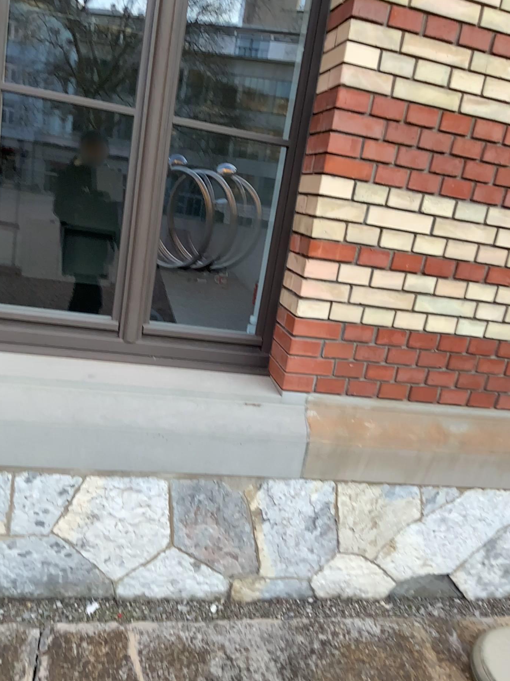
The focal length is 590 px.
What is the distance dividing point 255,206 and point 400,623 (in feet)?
5.95

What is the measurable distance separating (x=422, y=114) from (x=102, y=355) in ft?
4.69

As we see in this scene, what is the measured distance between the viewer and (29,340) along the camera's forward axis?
7.12 ft

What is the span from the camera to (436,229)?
2.15m

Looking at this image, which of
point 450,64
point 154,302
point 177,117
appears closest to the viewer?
point 450,64

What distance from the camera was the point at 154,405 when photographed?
6.75 feet

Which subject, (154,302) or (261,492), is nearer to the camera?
(261,492)

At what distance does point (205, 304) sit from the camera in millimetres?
2467

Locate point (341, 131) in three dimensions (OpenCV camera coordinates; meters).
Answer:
(0.29, -0.71, 1.99)

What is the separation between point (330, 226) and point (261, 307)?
470 millimetres

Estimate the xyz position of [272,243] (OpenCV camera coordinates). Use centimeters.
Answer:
(7, -38, 229)

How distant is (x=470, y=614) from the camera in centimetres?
241

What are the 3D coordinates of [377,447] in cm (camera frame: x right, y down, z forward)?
(47, 41, 226)

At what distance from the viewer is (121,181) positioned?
2.14 meters

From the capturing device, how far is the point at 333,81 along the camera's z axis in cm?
202

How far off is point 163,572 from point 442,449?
1.16 meters

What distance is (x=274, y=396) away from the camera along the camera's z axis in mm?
2212

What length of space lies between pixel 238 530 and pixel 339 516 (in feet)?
1.29

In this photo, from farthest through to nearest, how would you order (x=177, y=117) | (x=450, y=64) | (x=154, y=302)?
(x=154, y=302) → (x=177, y=117) → (x=450, y=64)

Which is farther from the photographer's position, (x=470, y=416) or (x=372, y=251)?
(x=470, y=416)

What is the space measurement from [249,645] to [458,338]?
136 centimetres

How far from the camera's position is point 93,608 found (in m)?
2.10

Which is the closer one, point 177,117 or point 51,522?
point 51,522
